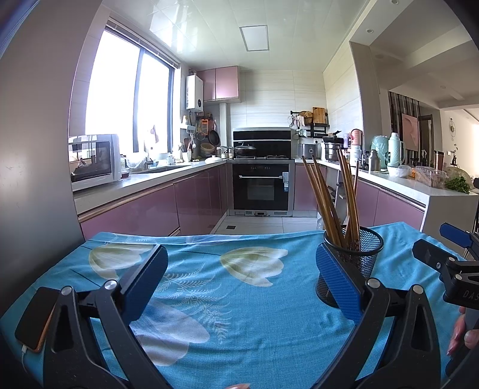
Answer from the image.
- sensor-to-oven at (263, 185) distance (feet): 8
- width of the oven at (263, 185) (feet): 3
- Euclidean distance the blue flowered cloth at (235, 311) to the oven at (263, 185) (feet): 7
